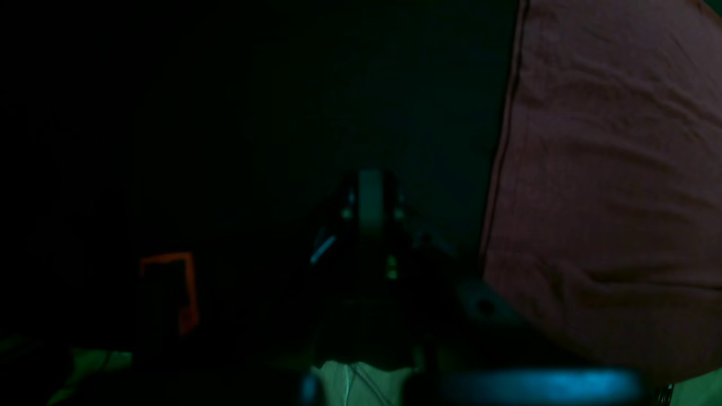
Distance (the spot at pixel (698, 82), the shirt at pixel (608, 197)) (inches)	6.1
the spot at pixel (630, 295) / the spot at pixel (672, 293) distance (inches)	1.6
sensor-to-shirt at pixel (608, 197) distance (inches)	10.0
3D dist the spot at pixel (682, 195) to the spot at pixel (500, 95) (inches)	7.7
the spot at pixel (698, 82) camera distance (inches)	10.9
the spot at pixel (573, 318) ↔ the spot at pixel (704, 305) distance (inches)	5.1
the spot at pixel (573, 318) camera distance (inches)	9.3
the spot at pixel (682, 195) observed depth (inches)	10.6
